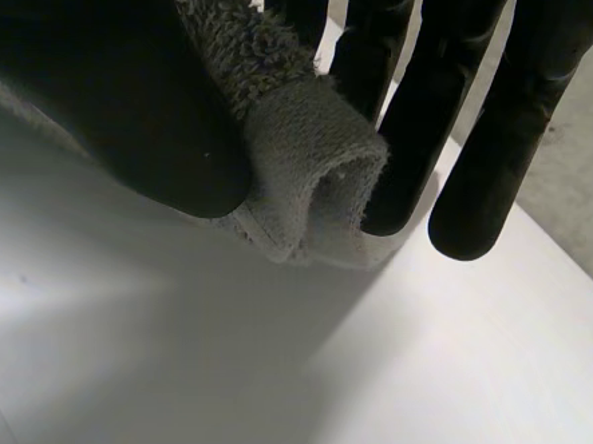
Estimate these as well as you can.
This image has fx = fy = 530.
Query: I'd like the distance from the camera to the point at (574, 409).
Result: 36.2 cm from the camera.
Query: Looking at this photo, is the point at (554, 151) or the point at (550, 435) farther from where the picture was taken?
Result: The point at (554, 151) is further.
Query: Which one is less deep in the scene, the point at (548, 300) or the point at (568, 102)?
Result: The point at (548, 300) is closer.
